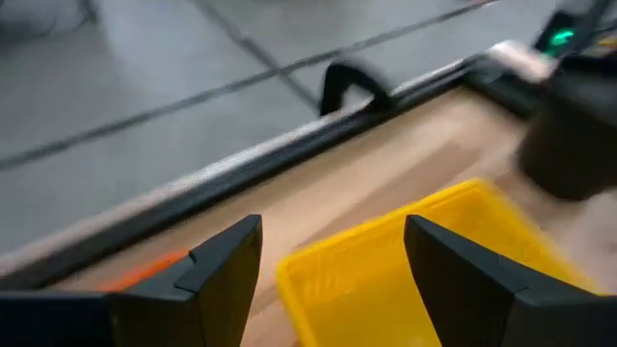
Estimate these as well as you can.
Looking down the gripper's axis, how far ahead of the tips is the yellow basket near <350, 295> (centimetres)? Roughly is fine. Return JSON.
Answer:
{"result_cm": 8}
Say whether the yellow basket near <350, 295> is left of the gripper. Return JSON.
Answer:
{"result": false}
